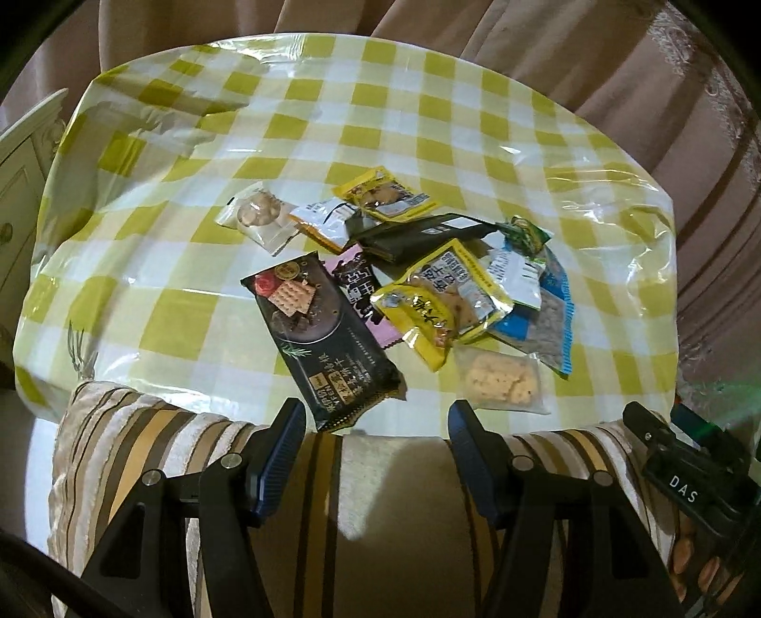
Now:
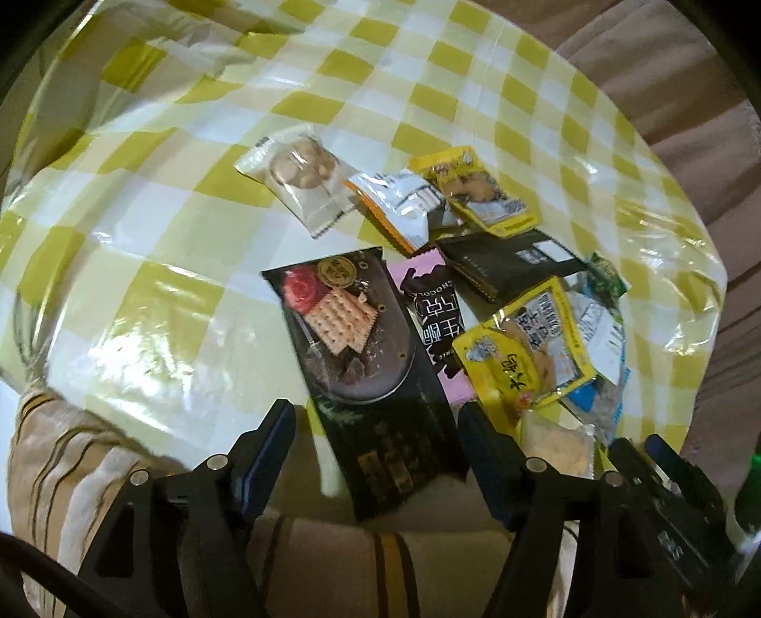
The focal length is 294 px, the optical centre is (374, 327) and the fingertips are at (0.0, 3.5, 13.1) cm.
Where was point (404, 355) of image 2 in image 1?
[337, 311]
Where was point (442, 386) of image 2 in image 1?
[369, 329]
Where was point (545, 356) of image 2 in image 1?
[455, 296]
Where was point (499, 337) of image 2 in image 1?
[407, 288]
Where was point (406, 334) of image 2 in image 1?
[337, 299]
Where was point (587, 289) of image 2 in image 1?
[507, 246]
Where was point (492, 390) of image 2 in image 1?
[412, 327]
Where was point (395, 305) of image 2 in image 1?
[327, 283]
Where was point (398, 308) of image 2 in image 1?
[330, 284]
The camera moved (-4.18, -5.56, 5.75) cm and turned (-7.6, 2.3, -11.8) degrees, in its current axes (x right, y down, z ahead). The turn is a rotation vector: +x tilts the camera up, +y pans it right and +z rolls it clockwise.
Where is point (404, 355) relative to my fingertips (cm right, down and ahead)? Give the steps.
In image 1: (337, 311)
Lens distortion: small
Corrected for the turn = (337, 311) rotated by (7.6, -2.3, 11.8) degrees = (332, 263)
Disparity in y = 263 - 355 = -92 px
Pixels from centre = 263 - 327 = -64 px
Depth = (focal length × move down - pixels from centre × move ahead) / disparity = (294 × (-5.56) - (-64) × 5.75) / (-92) = (-1634.64 - (-368)) / (-92) = -1266.64 / (-92) = 13.8 cm
Right of the camera = (x - centre x) × depth / focal length = (404 - 374) × 13.8 / 294 = 1.4 cm
Down from the camera = (y - centre y) × depth / focal length = (355 - 327) × 13.8 / 294 = 1.3 cm
From the fingertips = (right, down, depth) - fingertips = (1.4, 1.3, 13.8) - (0.0, 3.5, 13.1) = (1.4, -2.2, 0.7) cm
Would closing now pinch that exact spot? no
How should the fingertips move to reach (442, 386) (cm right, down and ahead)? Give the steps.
In image 1: (369, 329)
Lens distortion: small
Corrected for the turn = (369, 329) rotated by (7.6, -2.3, 11.8) degrees = (361, 288)
Disparity in y = 288 - 386 = -98 px
Pixels from centre = 288 - 327 = -39 px
Depth = (focal length × move down - pixels from centre × move ahead) / disparity = (294 × (-5.56) - (-39) × 5.75) / (-98) = (-1634.64 - (-224.25)) / (-98) = -1410.39 / (-98) = 14.4 cm
Right of the camera = (x - centre x) × depth / focal length = (442 - 374) × 14.4 / 294 = 3.3 cm
Down from the camera = (y - centre y) × depth / focal length = (386 - 327) × 14.4 / 294 = 2.9 cm
From the fingertips = (right, down, depth) - fingertips = (3.3, 2.9, 14.4) - (0.0, 3.5, 13.1) = (3.3, -0.6, 1.3) cm
Would closing now pinch that exact spot? maybe
